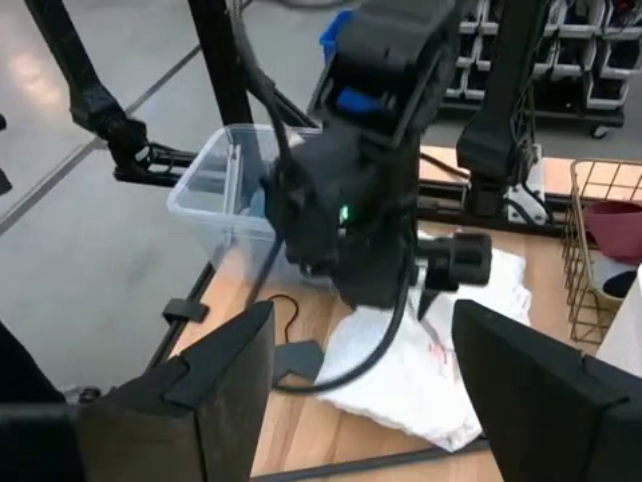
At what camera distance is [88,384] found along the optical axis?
1.531 metres

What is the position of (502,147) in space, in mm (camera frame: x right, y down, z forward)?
(230, -118, 546)

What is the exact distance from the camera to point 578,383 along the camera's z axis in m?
0.064

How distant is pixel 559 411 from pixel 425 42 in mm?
241

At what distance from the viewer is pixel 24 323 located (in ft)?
5.765

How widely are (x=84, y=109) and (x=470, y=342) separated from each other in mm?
739

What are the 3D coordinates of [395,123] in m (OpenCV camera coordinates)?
(0.047, -0.075, 0.275)

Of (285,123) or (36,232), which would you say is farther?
(36,232)

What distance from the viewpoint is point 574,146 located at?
2070 millimetres

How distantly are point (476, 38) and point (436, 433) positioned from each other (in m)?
2.055

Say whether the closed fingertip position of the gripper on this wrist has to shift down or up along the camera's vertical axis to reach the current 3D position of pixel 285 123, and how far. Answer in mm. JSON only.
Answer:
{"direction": "up", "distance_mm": 186}

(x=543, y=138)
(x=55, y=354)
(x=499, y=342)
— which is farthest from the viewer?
(x=543, y=138)

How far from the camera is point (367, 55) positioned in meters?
0.271

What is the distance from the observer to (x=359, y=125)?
0.283m

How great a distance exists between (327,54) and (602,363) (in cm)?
250.6

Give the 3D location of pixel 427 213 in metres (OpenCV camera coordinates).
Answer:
(0.164, -0.042, 0.666)

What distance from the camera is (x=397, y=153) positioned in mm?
286

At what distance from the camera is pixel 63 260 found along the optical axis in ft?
6.622

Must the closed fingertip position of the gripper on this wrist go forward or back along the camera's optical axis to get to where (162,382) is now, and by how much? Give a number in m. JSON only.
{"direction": "back", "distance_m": 0.045}

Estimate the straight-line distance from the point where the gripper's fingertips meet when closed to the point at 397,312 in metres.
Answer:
0.234

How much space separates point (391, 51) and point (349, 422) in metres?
0.376

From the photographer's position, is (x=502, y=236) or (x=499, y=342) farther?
(x=502, y=236)

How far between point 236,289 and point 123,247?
165.0 cm

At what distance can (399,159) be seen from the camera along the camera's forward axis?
0.293 m

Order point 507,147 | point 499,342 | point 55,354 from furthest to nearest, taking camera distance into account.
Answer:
point 55,354, point 507,147, point 499,342

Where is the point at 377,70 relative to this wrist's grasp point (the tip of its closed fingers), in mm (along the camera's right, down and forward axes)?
(26, -126, 161)

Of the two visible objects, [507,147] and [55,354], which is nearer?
[507,147]
